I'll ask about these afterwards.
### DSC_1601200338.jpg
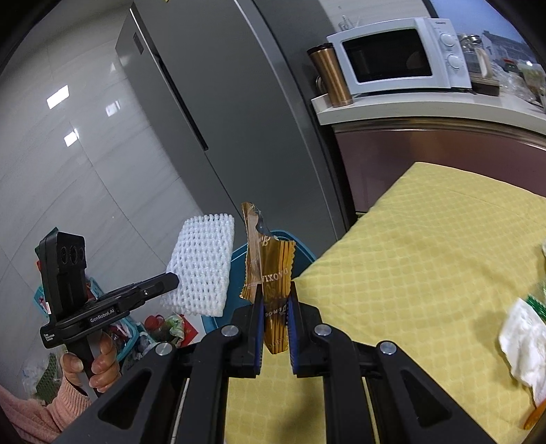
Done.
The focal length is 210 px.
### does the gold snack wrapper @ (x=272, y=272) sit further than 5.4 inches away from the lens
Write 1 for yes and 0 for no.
0

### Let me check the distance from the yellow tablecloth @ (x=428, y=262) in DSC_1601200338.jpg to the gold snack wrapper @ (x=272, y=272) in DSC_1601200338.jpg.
6.4 inches.

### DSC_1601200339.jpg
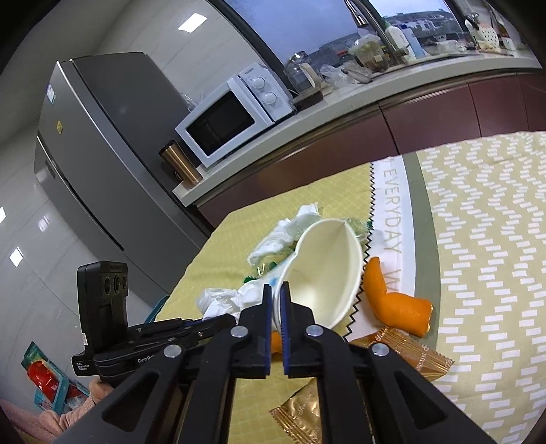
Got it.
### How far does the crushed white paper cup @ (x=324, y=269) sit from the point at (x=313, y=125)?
19.7 inches.

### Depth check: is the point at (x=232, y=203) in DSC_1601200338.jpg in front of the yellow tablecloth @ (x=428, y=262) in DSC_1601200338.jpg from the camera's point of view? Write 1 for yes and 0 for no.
0

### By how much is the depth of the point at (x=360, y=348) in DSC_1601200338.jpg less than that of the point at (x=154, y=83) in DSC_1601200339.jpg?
31.0 inches.

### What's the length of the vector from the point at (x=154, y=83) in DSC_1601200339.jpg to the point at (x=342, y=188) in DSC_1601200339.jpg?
46.3 inches.

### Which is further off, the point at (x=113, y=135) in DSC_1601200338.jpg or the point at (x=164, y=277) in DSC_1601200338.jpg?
The point at (x=113, y=135) in DSC_1601200338.jpg.

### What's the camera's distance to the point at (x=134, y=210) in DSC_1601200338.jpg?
41.4 inches.

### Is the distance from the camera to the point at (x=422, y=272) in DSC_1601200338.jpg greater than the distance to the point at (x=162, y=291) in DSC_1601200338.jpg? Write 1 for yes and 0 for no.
0

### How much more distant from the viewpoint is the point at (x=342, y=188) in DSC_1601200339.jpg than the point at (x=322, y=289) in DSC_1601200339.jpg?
5.8 inches.

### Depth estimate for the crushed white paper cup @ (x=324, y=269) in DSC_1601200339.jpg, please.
5.8 inches.

